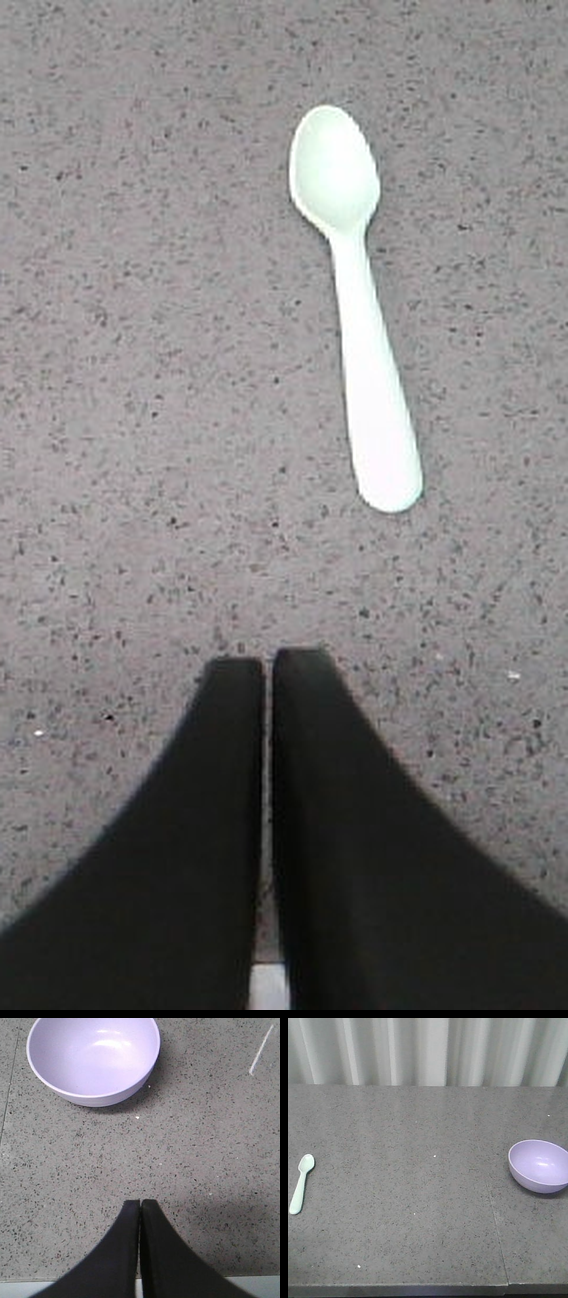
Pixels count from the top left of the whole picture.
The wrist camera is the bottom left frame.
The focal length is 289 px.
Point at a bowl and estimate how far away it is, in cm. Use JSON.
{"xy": [93, 1058], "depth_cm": 34.3}
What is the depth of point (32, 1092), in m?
0.337
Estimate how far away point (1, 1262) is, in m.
0.267
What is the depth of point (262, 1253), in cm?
26.7
